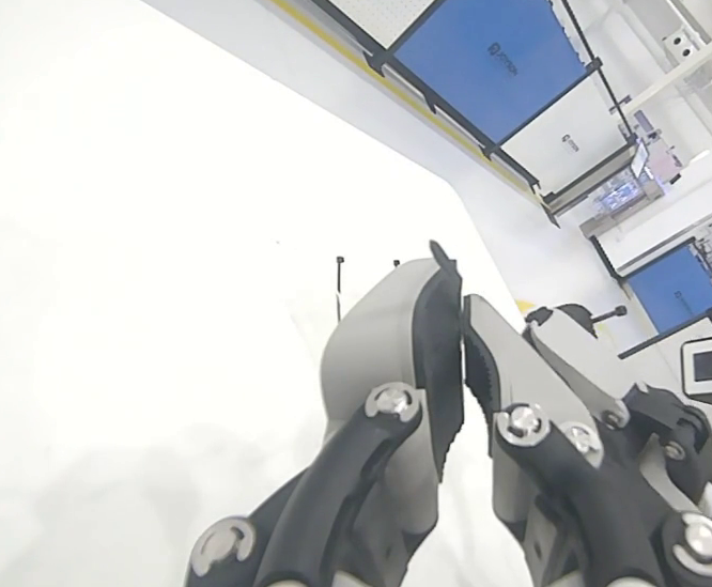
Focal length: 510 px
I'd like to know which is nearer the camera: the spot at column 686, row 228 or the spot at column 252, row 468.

spot at column 252, row 468

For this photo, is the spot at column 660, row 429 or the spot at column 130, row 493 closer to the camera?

spot at column 660, row 429

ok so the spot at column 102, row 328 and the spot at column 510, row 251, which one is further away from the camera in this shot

spot at column 510, row 251

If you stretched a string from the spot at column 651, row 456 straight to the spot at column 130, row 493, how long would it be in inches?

8.4

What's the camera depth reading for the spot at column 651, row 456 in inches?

6.6

